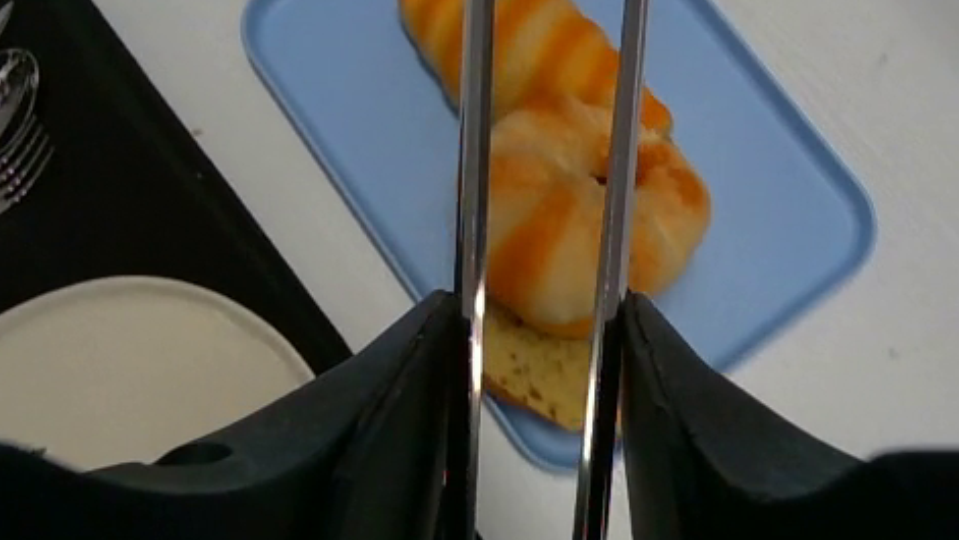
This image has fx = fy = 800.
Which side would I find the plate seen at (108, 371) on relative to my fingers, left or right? Left
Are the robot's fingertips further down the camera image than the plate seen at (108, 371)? Nope
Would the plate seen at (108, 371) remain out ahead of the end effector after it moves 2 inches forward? Yep
